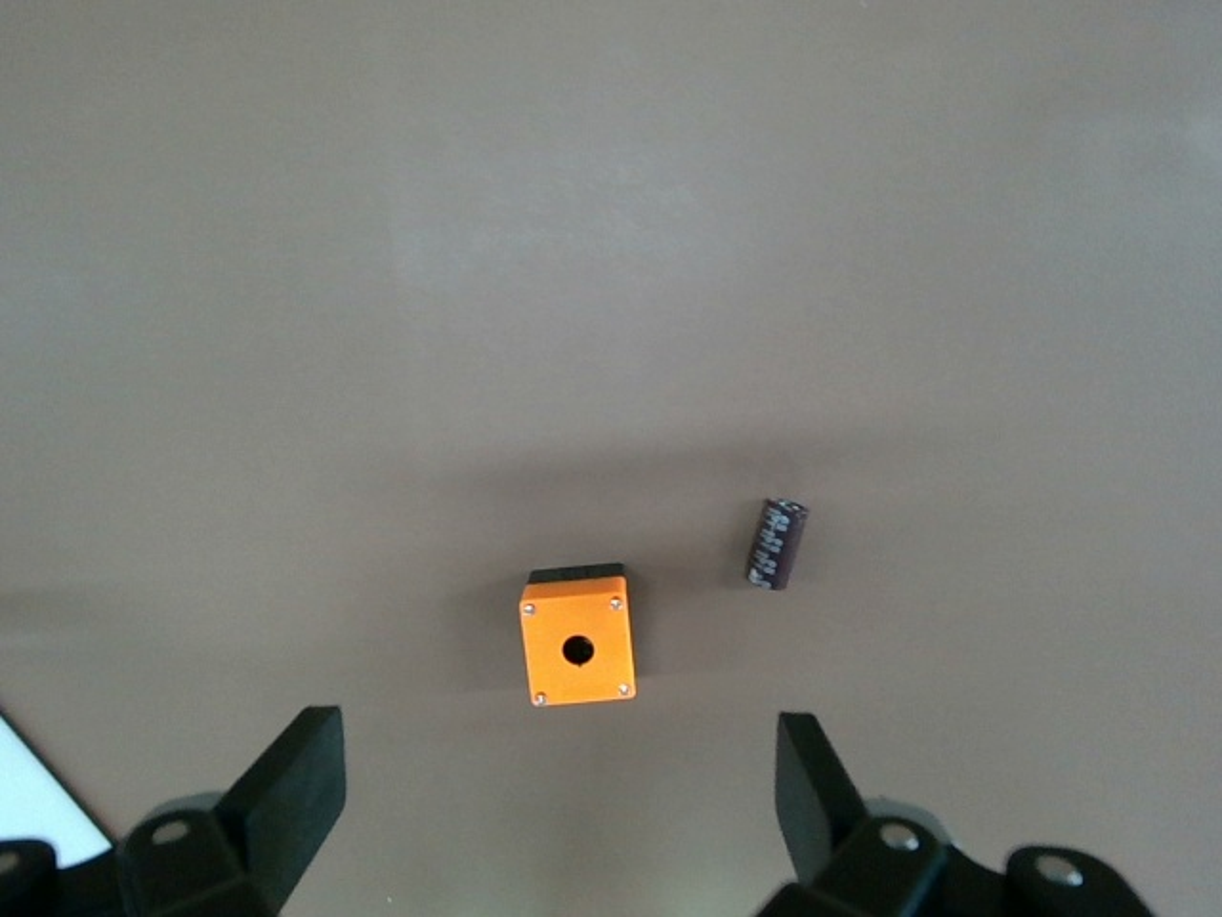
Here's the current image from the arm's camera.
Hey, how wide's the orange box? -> Something like 2.9 in.
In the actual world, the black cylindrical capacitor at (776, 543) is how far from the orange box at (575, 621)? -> The distance is about 6.0 in.
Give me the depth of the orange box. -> 19.7 in, roughly.
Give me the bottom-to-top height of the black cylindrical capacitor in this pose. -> It stands 1.0 in high.
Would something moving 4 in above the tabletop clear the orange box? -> yes
